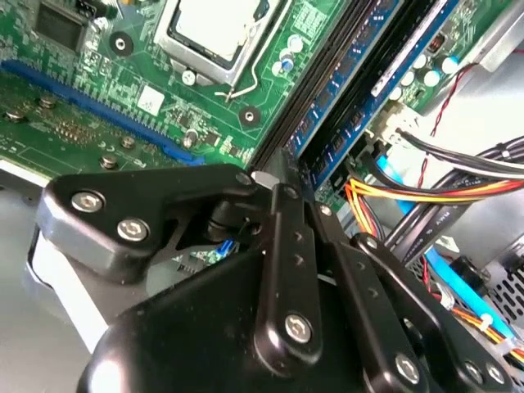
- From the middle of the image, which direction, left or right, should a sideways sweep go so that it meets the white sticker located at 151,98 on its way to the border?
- left
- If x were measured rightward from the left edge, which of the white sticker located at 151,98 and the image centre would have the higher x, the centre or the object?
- the centre
